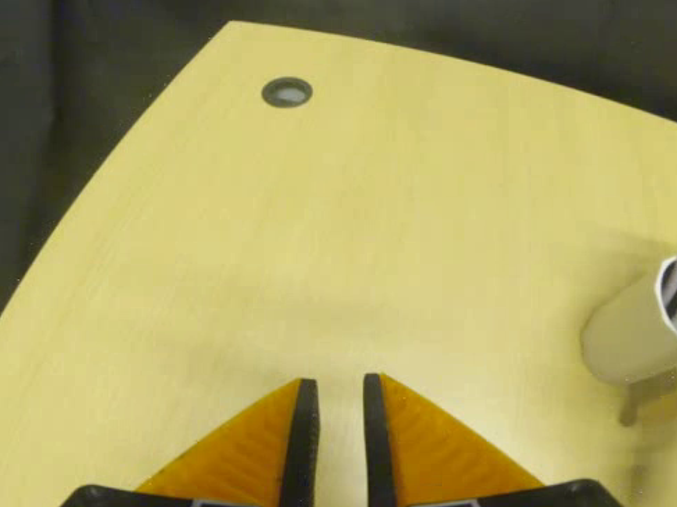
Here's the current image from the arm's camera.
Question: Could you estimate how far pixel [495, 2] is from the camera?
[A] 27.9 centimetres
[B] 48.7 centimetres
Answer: [B]

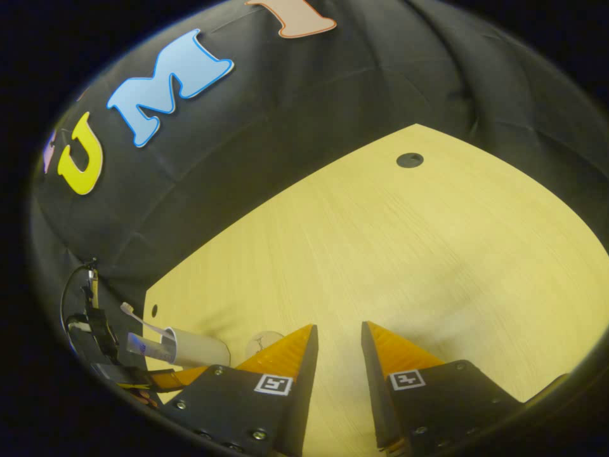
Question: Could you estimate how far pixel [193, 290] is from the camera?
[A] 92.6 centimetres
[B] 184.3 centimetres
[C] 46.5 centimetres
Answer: [C]

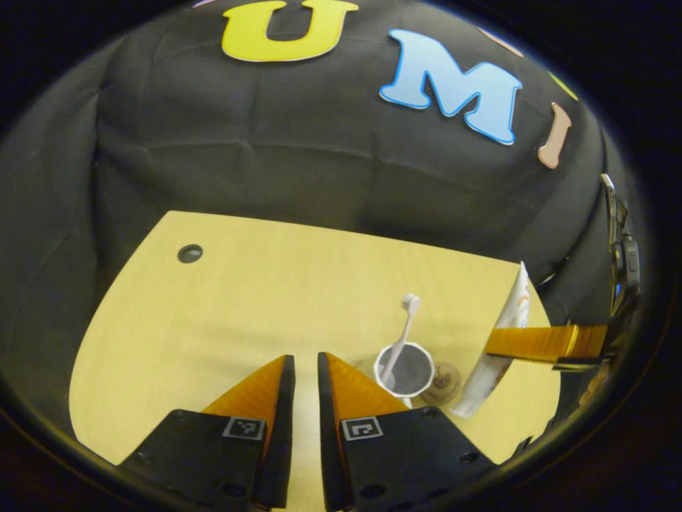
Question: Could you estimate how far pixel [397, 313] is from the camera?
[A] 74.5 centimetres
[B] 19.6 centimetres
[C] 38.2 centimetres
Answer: [C]

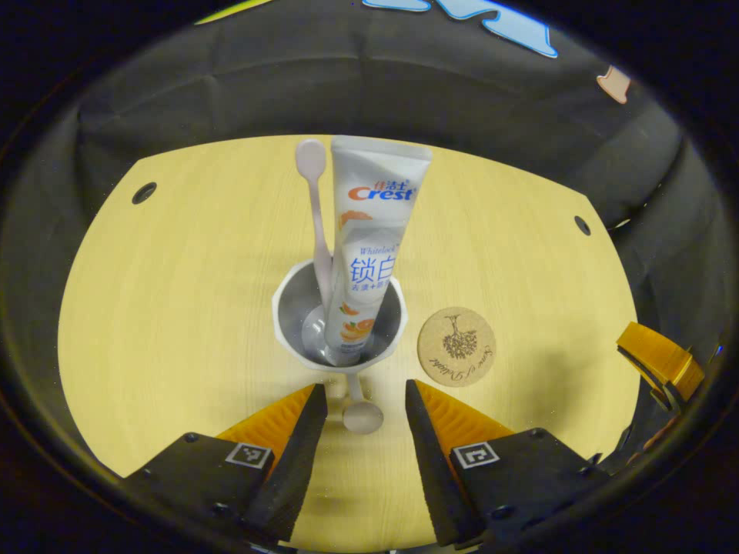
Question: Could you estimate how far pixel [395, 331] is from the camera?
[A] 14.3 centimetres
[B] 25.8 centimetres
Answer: [A]

